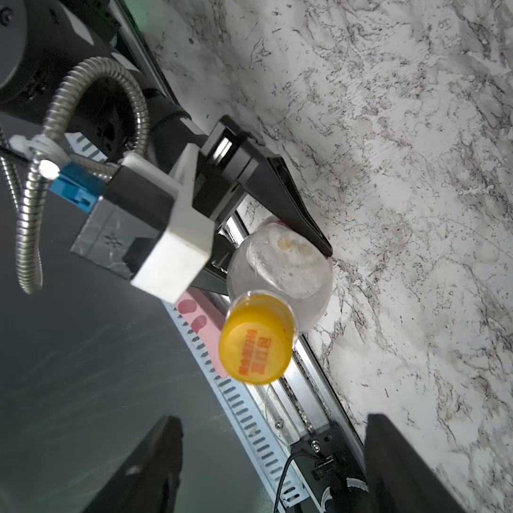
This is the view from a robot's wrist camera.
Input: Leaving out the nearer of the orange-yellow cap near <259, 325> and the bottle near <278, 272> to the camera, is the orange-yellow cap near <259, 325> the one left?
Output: no
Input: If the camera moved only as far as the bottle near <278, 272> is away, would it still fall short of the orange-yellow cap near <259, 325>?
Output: no
